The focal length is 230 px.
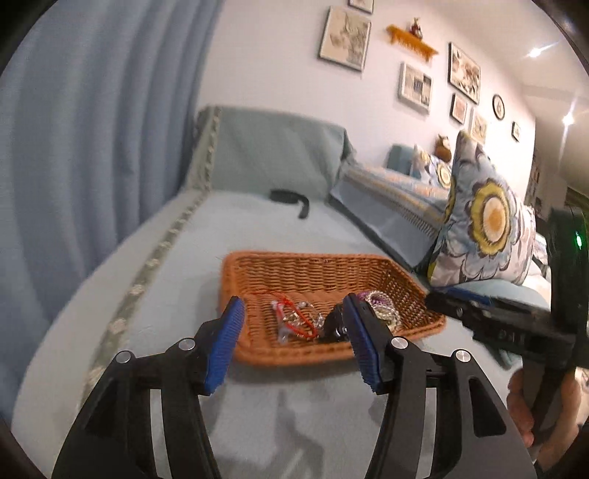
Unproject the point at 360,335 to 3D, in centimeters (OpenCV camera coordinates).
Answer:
(3.0, 4.1, 9.3)

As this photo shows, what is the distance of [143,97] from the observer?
0.446 metres

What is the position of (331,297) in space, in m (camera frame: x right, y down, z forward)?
(0.060, 0.086, 0.353)

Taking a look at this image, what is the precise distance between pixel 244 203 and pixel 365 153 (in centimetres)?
91.6

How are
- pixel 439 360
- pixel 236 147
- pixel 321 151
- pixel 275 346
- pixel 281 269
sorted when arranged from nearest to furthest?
pixel 439 360, pixel 275 346, pixel 281 269, pixel 236 147, pixel 321 151

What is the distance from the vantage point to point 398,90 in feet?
3.816

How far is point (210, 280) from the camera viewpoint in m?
0.358

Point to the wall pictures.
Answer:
(345, 39)

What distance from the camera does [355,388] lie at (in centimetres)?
21.2

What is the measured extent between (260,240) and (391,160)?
3.961ft

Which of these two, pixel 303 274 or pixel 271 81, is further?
pixel 271 81

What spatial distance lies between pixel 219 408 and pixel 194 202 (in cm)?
76.0

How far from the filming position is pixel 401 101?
3.957 ft

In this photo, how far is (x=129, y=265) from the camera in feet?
1.156

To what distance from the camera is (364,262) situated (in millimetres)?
388

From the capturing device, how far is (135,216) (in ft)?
1.933

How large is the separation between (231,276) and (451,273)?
46.5cm

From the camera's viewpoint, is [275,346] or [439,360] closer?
[439,360]
